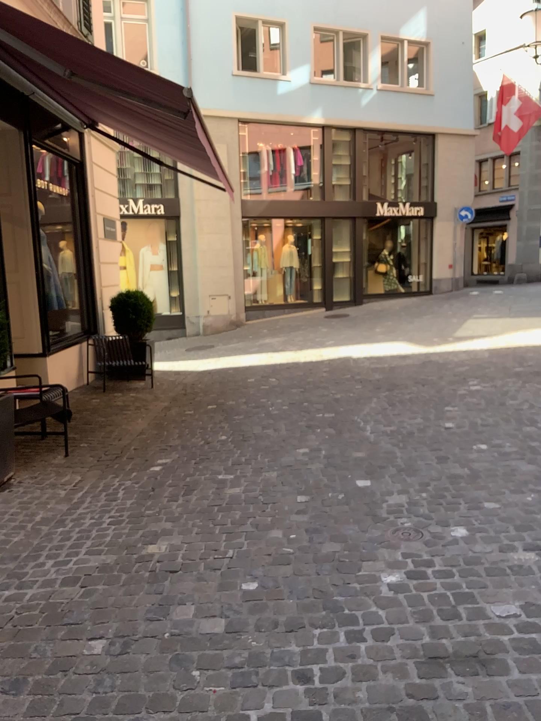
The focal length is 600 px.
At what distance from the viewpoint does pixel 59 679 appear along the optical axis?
6.78 ft

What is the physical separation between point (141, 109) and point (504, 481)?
3575 millimetres

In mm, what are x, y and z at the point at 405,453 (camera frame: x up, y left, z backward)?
(-664, -937, -4207)

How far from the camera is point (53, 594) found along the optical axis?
2.66 metres

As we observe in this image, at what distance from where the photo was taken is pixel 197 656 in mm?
2123

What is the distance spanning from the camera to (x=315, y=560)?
9.03 ft

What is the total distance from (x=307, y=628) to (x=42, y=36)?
380 centimetres

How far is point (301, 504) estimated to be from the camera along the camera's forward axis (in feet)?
11.3

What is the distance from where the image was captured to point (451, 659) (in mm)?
2014

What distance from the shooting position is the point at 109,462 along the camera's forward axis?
464 cm

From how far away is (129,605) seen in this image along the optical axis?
2.50 metres

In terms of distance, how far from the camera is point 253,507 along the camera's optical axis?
3475mm

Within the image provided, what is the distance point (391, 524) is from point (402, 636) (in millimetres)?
943

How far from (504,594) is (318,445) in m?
2.33

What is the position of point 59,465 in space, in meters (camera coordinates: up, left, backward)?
(-0.82, 1.64, -4.66)

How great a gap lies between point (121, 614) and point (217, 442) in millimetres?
2532

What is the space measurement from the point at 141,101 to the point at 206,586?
3408mm

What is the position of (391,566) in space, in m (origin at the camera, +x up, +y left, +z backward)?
(-0.91, -0.53, -2.64)
